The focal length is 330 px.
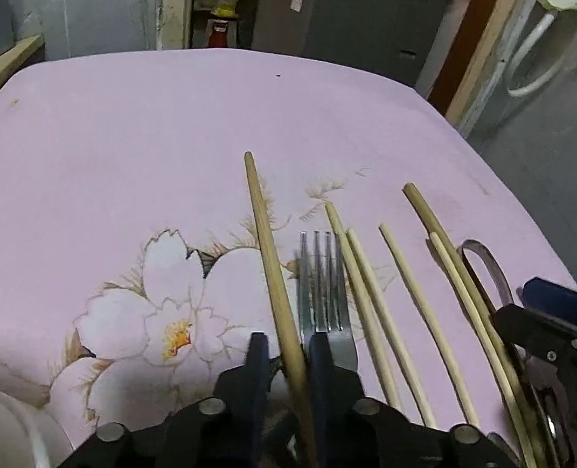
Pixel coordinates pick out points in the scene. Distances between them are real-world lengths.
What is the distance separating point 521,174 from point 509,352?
78.6cm

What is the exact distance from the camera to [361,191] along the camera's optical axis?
0.198 m

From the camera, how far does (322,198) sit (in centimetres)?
18.6

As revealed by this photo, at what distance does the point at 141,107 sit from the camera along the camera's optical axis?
210mm

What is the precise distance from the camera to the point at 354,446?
6.4 centimetres

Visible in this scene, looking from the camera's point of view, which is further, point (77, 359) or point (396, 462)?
point (77, 359)

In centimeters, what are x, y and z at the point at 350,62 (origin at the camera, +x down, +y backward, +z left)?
(-55.2, -94.7, -19.9)

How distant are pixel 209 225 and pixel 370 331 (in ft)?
0.294

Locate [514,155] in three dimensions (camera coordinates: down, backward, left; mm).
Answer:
(-221, -716, -601)

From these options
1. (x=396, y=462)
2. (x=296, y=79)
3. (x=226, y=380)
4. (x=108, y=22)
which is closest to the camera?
(x=396, y=462)

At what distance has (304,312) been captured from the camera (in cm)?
13.6

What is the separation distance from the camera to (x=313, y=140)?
0.723ft

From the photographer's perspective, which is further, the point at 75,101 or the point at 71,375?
the point at 75,101

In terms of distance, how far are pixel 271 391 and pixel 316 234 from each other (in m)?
0.082

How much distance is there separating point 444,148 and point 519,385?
206 millimetres

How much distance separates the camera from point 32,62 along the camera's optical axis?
35.4cm

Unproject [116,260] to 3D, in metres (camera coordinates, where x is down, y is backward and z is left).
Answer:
(0.011, -0.134, 0.077)

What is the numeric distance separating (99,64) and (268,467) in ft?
1.102

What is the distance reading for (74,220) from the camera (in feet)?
0.469

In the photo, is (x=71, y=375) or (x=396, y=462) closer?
(x=396, y=462)

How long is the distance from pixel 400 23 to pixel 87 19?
2.956 feet

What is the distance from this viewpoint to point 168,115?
0.682ft

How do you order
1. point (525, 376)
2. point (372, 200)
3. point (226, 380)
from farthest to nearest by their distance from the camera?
point (372, 200), point (525, 376), point (226, 380)
